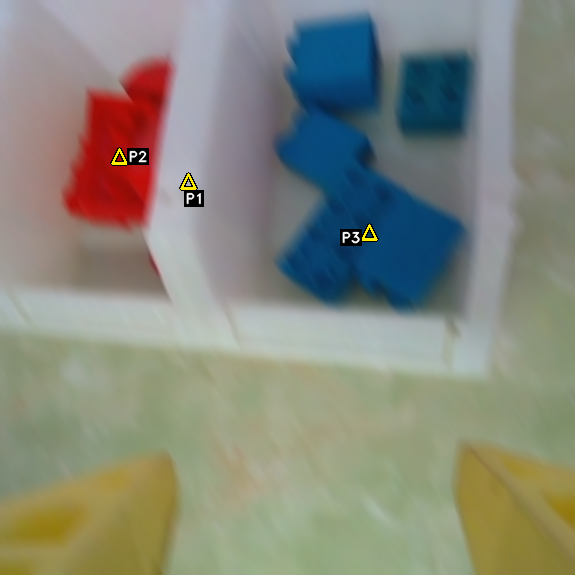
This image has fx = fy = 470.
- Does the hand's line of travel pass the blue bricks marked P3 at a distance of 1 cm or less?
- Nope
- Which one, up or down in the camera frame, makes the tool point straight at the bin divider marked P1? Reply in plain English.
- Up.
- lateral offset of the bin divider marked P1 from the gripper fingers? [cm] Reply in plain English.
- About 4.7 cm to the left, I think.
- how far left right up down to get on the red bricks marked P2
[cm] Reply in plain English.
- The move is 9.7 cm to the left and 3.4 cm up.
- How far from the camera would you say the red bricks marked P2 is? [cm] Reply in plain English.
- Depth: 23.7 cm.
